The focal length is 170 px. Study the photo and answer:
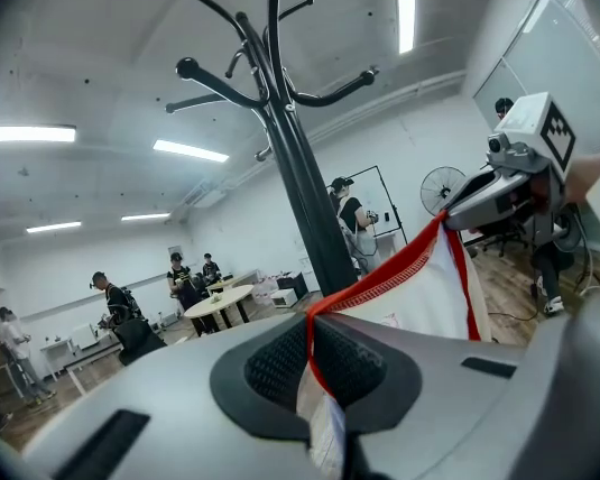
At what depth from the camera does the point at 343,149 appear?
9.617 feet

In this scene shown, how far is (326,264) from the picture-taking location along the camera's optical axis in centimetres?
19.7

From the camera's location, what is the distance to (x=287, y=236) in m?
3.65

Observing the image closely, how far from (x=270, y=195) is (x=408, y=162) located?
112.41 inches

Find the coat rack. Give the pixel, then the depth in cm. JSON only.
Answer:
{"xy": [293, 159], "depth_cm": 19.0}

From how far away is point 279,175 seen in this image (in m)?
3.56

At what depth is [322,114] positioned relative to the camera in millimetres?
2831

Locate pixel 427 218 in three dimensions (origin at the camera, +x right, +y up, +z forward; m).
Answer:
(2.197, 0.363, 2.481)

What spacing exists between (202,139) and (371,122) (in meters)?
3.24

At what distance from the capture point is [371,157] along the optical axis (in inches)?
107.95

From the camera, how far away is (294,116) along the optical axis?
7.21 inches

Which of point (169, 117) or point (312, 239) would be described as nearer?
point (312, 239)

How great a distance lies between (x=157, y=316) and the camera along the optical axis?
3.77 m

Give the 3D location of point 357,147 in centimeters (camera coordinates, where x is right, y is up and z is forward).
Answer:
(105.8, 172.8, 282.0)

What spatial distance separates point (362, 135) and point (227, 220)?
3826 mm

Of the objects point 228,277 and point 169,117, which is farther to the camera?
point 228,277

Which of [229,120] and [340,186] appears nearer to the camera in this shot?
[340,186]

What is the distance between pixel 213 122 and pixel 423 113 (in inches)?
149.66
